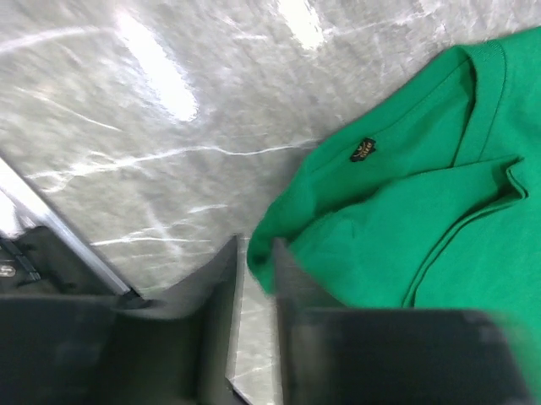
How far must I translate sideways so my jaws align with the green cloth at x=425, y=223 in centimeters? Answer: Should be 12.1 centimetres to the right.
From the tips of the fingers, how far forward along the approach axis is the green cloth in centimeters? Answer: Roughly 6.5 centimetres.
